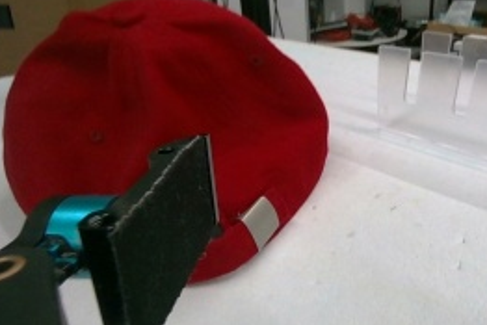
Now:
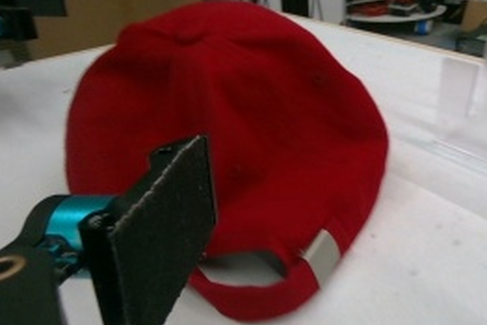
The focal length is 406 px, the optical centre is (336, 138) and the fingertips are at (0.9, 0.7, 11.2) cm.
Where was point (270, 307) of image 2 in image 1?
[209, 266]
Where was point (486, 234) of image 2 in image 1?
[421, 200]
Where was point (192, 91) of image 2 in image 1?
[129, 70]
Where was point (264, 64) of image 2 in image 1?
[202, 46]
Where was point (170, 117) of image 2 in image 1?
[109, 100]
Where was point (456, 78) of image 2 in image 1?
[392, 65]
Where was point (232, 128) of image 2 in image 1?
[171, 105]
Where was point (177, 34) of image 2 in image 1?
[114, 17]
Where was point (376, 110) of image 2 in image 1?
[314, 91]
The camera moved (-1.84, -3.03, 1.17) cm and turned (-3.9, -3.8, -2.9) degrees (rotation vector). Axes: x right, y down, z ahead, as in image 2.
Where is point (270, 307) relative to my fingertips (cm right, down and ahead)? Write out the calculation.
In image 1: (209, 266)
Lens distortion: small
Without the rotation = (209, 266) rotated by (3.9, 3.8, 2.9) degrees = (235, 229)
Parallax in y = 229 - 307 = -78 px
Pixels from centre = 229 - 138 = 91 px
Depth = (focal length * move down - pixels from centre * move ahead) / parallax = (406 * (-3.03) - 91 * 1.17) / (-78) = (-1230.18 - 106.47) / (-78) = -1336.65 / (-78) = 17.1 cm
Right of the camera = (x - centre x) * depth / focal length = (270 - 336) * 17.1 / 406 = -2.8 cm
Down from the camera = (y - centre y) * depth / focal length = (307 - 138) * 17.1 / 406 = 7.1 cm
From the fingertips = (right, down, depth) - fingertips = (-2.8, 7.1, 17.1) - (0.9, 0.7, 11.2) = (-3.7, 6.4, 5.9) cm
Between the fingers? no
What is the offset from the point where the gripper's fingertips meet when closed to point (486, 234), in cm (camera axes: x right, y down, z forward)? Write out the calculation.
In image 1: (421, 200)
Lens distortion: small
Without the rotation = (421, 200) rotated by (3.9, 3.8, 2.9) degrees = (446, 178)
Parallax in y = 178 - 234 = -56 px
Pixels from centre = 178 - 138 = 40 px
Depth = (focal length * move down - pixels from centre * move ahead) / parallax = (406 * (-3.03) - 40 * 1.17) / (-56) = (-1230.18 - 46.8) / (-56) = -1276.98 / (-56) = 22.8 cm
Right of the camera = (x - centre x) * depth / focal length = (486 - 336) * 22.8 / 406 = 8.4 cm
Down from the camera = (y - centre y) * depth / focal length = (234 - 138) * 22.8 / 406 = 5.4 cm
From the fingertips = (right, down, depth) - fingertips = (8.4, 5.4, 22.8) - (0.9, 0.7, 11.2) = (7.5, 4.7, 11.6) cm
Between the fingers? no
